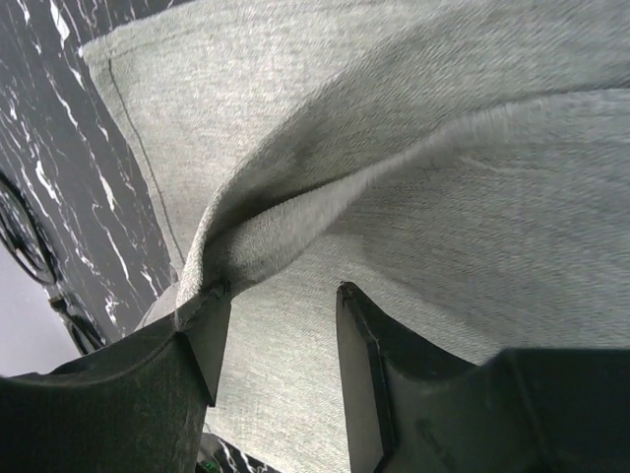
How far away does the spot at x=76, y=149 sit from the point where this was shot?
29.8 centimetres

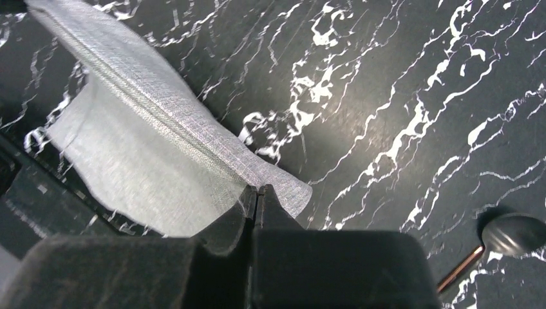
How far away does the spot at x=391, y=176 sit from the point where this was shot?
29.2 centimetres

